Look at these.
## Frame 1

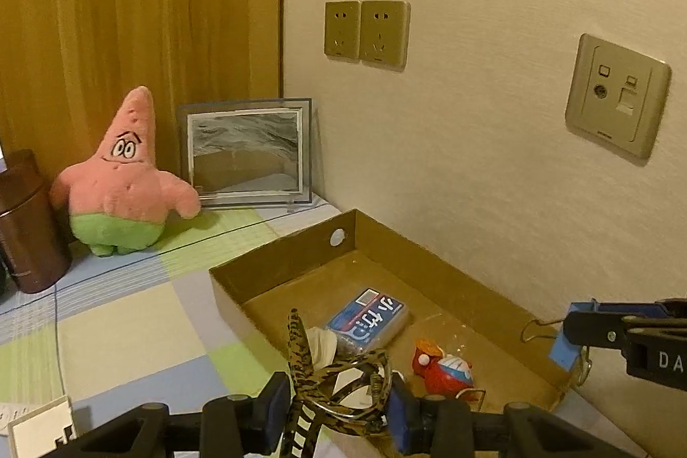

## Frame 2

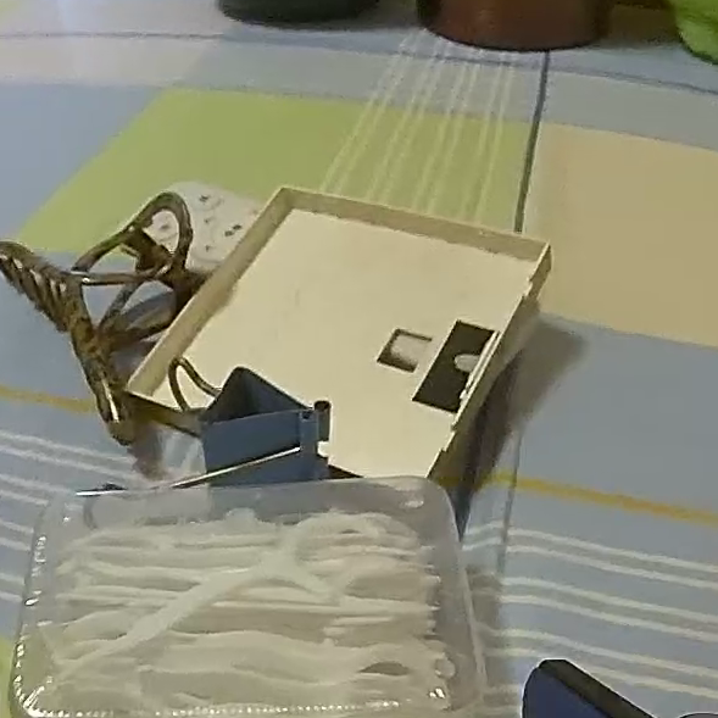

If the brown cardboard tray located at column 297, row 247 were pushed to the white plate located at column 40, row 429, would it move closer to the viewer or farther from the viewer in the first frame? closer
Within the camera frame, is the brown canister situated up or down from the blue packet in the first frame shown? up
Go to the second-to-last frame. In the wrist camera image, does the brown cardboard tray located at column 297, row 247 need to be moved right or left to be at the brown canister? left
